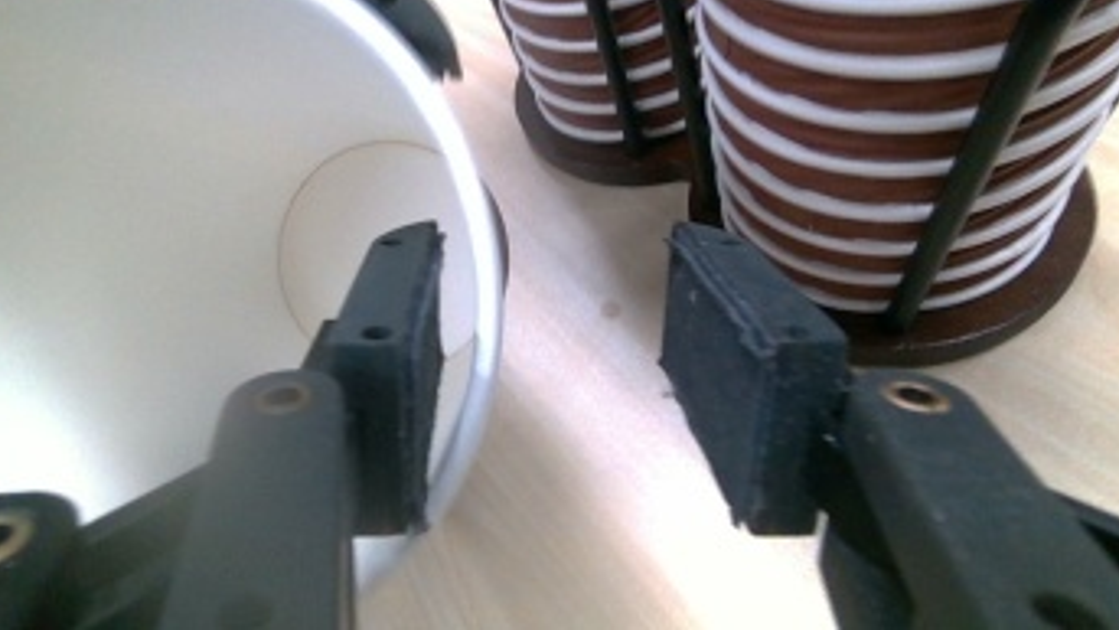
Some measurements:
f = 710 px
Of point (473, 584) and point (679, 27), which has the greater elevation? point (679, 27)
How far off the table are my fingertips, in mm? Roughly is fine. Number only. 113
